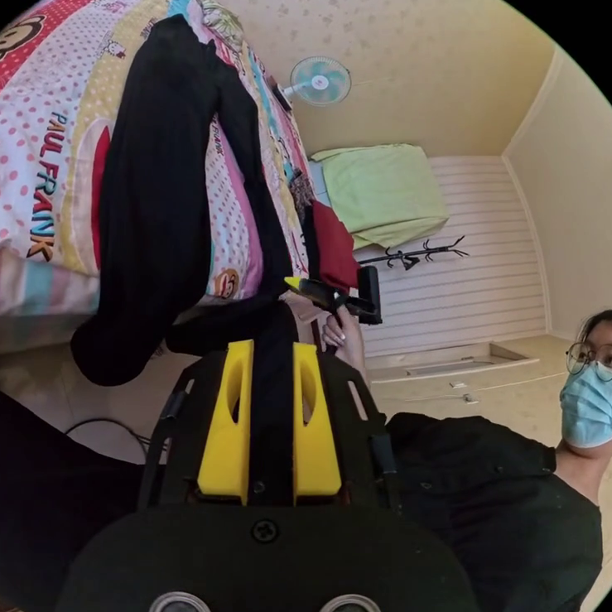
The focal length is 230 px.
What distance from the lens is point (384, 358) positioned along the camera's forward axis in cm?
229.6

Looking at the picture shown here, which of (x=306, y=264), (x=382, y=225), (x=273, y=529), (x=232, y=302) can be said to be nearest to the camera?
(x=273, y=529)

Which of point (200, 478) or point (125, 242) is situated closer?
point (200, 478)

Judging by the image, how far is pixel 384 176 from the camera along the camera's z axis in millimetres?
1941

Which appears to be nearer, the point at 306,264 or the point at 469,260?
the point at 306,264

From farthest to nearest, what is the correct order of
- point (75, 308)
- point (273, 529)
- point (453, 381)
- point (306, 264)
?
point (453, 381), point (306, 264), point (75, 308), point (273, 529)

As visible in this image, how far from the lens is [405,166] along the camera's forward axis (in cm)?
192.2

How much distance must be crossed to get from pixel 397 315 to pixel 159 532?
2.443 m

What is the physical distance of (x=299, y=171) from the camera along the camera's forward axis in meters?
0.971

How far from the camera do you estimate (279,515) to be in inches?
1.59

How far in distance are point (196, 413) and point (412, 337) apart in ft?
8.100

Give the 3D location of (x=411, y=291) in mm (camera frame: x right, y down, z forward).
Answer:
(1036, -165, 2230)

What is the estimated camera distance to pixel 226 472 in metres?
0.054

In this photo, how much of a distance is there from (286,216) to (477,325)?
7.553ft

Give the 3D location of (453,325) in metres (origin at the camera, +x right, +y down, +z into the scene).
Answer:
(1.498, 0.133, 2.147)

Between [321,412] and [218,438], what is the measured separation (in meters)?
0.038

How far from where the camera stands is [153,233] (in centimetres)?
23.0

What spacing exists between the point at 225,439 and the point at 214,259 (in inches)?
12.35

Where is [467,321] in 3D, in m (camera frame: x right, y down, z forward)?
(1.650, 0.089, 2.108)

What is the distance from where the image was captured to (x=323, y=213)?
907 millimetres

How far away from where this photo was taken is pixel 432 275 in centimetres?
216.0

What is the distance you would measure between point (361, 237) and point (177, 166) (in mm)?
2036

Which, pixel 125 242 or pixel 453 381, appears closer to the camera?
pixel 125 242
